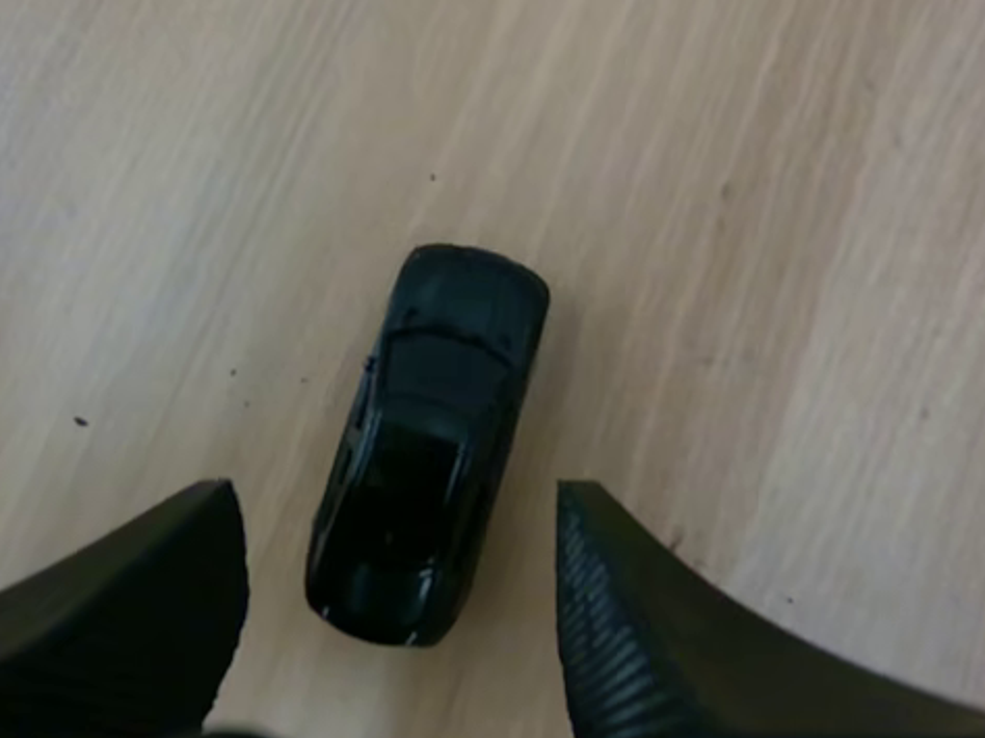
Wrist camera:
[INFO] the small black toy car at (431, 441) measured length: 6.8 cm
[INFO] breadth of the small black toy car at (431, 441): 2.7 cm
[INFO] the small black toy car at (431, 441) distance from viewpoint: 13.0 cm
